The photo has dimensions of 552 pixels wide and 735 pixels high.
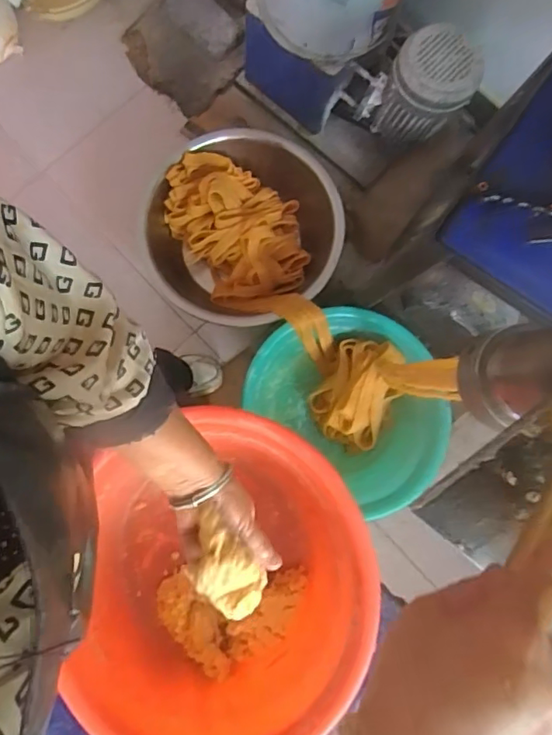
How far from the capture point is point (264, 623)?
81.2cm

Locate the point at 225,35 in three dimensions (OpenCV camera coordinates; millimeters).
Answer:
(-129, -868, 1279)

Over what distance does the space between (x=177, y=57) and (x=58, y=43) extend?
324 mm

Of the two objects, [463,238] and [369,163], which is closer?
[463,238]

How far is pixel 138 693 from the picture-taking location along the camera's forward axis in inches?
30.36

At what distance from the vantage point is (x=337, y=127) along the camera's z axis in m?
1.248

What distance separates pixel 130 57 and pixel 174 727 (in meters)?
1.422

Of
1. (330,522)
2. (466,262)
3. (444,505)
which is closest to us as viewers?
(444,505)

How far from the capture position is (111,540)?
2.741 feet

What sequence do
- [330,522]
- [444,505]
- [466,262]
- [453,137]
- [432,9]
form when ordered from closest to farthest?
[444,505] < [466,262] < [330,522] < [432,9] < [453,137]

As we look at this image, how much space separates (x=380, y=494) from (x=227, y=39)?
45.85 inches

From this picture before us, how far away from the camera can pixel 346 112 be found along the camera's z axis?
121.1 cm

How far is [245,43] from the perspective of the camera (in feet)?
4.099

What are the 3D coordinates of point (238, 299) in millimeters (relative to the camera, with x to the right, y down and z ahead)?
(-91, -169, 1275)

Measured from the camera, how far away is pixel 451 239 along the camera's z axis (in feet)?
2.284

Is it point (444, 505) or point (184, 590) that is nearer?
point (444, 505)

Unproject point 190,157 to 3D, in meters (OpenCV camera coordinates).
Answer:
(-0.198, -0.491, 1.176)

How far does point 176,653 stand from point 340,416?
21.76 inches

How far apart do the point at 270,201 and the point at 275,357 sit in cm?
37.2

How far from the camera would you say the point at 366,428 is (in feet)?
4.071

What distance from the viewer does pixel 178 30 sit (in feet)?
4.258

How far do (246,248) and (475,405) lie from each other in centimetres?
81.0

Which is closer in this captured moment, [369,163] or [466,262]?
[466,262]
